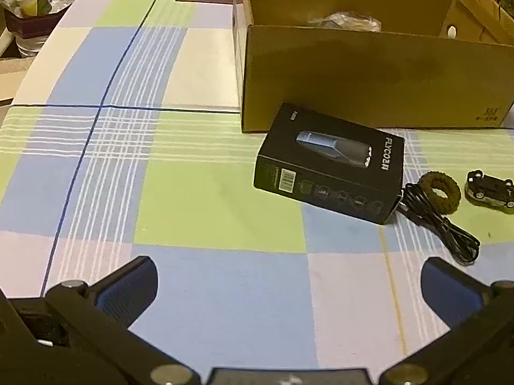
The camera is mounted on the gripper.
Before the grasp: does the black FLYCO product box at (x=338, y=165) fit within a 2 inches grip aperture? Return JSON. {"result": false}
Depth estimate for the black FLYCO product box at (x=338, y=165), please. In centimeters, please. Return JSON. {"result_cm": 34.5}
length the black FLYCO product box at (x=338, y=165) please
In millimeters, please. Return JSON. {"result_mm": 127}
